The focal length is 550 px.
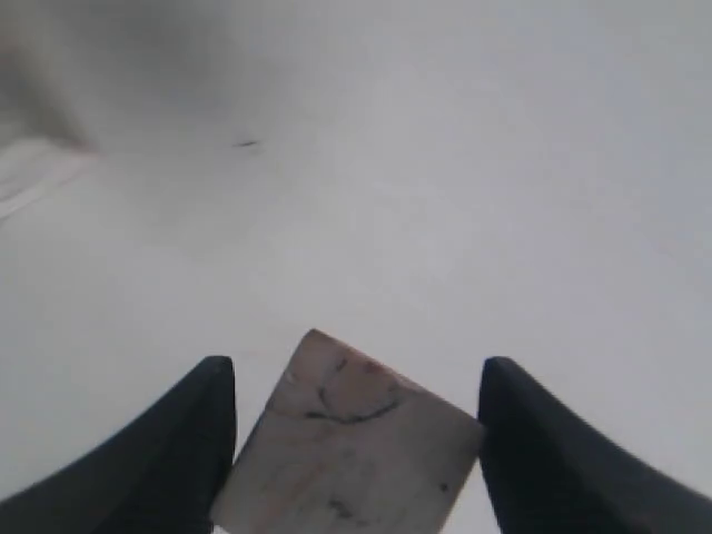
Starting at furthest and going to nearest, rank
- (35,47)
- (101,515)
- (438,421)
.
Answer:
(35,47), (438,421), (101,515)

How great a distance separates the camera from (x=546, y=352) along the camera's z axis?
21.7 cm

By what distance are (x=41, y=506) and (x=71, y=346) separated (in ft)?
0.539

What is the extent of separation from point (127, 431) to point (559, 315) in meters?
0.175

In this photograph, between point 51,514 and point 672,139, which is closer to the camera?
point 51,514

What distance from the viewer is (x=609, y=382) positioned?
217mm

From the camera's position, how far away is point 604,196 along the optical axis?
8.51 inches

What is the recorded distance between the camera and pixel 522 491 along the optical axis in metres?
0.095

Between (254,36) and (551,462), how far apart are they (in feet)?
0.602

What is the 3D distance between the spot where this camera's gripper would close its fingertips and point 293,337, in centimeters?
9.6

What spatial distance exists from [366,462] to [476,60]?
0.545ft

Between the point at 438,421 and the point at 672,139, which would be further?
the point at 672,139

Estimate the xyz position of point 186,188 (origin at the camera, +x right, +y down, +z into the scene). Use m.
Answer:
(-0.065, -0.022, 0.211)

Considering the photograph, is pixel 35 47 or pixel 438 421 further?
pixel 35 47

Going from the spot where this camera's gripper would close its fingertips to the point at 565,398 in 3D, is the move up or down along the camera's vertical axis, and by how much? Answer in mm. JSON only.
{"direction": "down", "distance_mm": 29}

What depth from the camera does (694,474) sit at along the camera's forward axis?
8.58 inches

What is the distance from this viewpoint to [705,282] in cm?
21.8

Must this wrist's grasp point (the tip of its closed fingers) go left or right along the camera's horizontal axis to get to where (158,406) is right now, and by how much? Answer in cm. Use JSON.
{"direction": "left", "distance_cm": 3.3}

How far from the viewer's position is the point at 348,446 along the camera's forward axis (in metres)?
0.100

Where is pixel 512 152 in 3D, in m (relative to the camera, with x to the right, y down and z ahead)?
(0.062, -0.036, 0.215)

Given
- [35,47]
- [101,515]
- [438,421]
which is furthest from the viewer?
[35,47]

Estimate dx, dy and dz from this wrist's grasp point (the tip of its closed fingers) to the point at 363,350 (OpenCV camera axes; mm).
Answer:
(4, 9, 93)

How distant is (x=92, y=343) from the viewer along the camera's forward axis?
0.213 m

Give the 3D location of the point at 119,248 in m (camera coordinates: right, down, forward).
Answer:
(-0.090, 0.001, 0.212)

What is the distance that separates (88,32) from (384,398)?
0.609 ft

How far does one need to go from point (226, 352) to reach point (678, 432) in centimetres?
18.0

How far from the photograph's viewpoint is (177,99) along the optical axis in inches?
8.28
